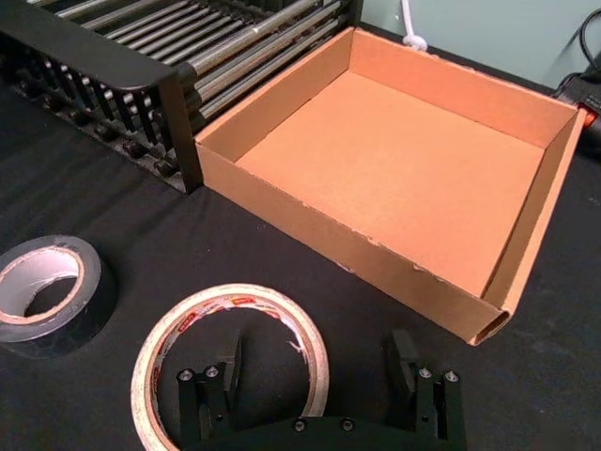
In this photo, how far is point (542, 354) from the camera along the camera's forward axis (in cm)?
19.4

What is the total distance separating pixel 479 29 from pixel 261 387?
0.390 metres

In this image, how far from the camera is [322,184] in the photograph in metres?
0.263

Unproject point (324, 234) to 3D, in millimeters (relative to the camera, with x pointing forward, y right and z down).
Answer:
(209, 12, 2)

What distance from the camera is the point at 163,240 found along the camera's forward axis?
22.9 cm

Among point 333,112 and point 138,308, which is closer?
point 138,308

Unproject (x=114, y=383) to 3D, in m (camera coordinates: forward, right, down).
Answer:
(0.178, -0.091, 0.074)

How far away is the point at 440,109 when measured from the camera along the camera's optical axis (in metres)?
0.324

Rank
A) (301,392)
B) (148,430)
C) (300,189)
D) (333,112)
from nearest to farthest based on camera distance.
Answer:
1. (148,430)
2. (301,392)
3. (300,189)
4. (333,112)

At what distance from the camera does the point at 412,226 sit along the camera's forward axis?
0.243m

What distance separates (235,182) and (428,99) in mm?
202

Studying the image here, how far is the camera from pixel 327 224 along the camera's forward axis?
20.0 centimetres

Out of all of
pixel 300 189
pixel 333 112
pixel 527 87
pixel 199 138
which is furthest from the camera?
pixel 527 87

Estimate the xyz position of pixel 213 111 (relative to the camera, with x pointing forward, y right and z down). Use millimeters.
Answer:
(238, -58, -77)

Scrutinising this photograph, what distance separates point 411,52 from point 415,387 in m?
0.272

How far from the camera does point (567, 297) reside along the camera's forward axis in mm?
215

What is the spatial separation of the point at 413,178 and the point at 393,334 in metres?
0.131

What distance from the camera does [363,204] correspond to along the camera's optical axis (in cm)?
25.3

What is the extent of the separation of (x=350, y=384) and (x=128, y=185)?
0.195 metres

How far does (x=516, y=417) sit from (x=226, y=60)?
0.852 ft

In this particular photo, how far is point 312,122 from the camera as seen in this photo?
1.002ft

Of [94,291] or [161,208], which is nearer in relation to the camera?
[94,291]
